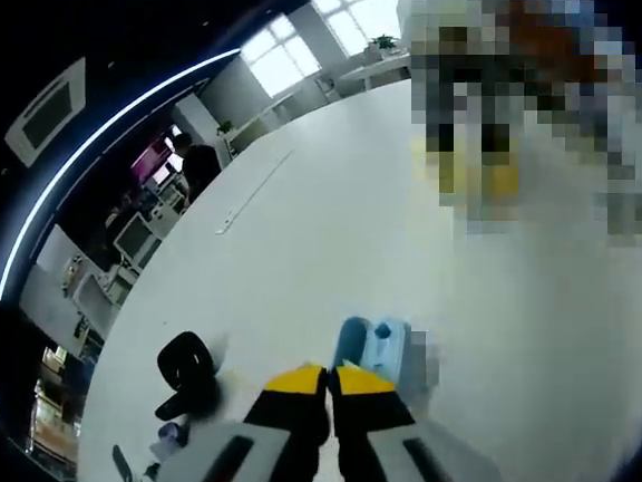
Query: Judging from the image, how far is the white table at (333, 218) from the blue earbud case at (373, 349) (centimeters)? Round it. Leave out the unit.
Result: 20
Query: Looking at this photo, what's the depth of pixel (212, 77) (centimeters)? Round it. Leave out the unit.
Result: 439
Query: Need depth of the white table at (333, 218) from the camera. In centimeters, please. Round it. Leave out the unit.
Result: 29
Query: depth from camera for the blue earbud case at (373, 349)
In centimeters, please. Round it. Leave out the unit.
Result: 11
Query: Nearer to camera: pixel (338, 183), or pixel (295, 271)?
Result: pixel (295, 271)
